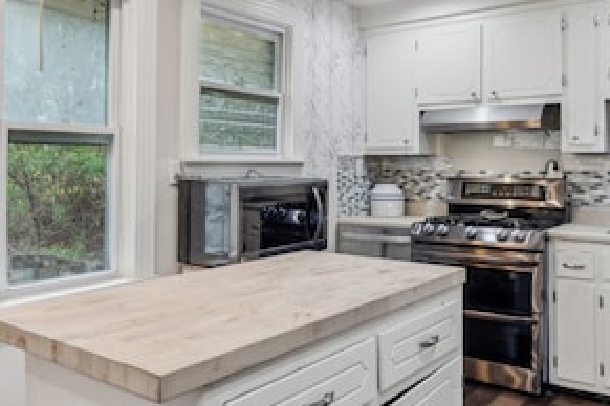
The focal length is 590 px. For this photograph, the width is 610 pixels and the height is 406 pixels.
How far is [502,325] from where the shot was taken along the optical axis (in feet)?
11.2

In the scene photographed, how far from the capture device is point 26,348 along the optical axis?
123 cm

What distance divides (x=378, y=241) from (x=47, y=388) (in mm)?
2900

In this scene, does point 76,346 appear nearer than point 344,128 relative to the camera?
Yes

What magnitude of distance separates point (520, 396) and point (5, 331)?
9.48 ft

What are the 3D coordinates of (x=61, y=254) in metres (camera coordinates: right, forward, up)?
(-1.08, 2.59, -0.22)

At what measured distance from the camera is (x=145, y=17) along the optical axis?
2.77 meters

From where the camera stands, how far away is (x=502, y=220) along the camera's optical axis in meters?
3.65

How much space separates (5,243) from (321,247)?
184 centimetres

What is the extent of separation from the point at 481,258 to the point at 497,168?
901mm

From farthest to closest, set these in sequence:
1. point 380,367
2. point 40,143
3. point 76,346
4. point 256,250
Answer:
point 256,250 → point 40,143 → point 380,367 → point 76,346

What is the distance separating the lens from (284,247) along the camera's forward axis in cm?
323

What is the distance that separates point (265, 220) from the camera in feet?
10.0

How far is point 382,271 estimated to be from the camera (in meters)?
1.85

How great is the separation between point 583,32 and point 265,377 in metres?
3.17

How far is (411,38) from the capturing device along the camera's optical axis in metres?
4.14

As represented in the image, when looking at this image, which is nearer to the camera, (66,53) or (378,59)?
(66,53)

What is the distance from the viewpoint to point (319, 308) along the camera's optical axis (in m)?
1.39

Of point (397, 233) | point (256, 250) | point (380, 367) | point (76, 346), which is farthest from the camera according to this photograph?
point (397, 233)

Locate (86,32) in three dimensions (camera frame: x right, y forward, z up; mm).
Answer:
(-997, 2639, 783)

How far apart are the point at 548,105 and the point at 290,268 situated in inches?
98.5

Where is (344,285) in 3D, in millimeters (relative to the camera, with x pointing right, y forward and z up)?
(110, 1651, -228)

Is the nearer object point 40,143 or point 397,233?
point 40,143
